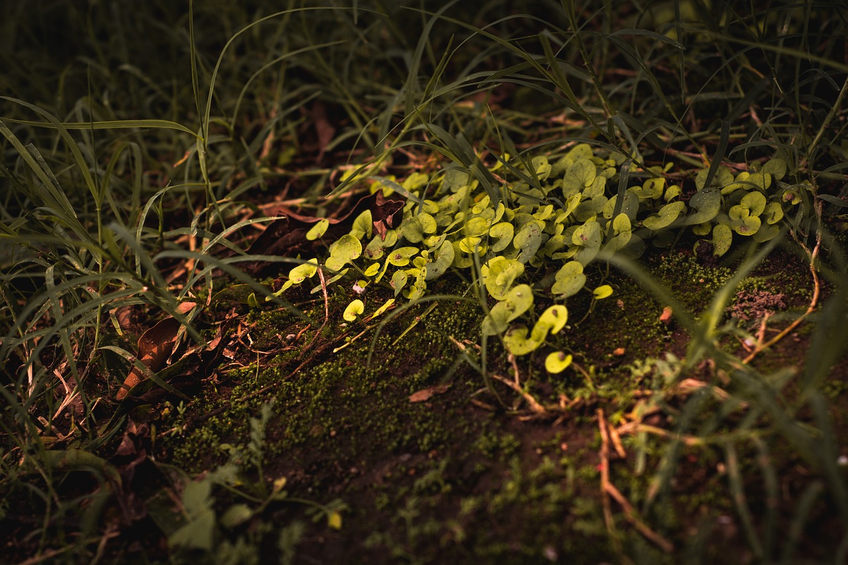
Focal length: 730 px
[INFO] range to the point at (639, 315) (m): 0.29
[INFO] estimated depth of the clover-like leaf at (508, 310) (m): 0.28
[INFO] distance from camera to the small stick at (617, 493) (m): 0.23
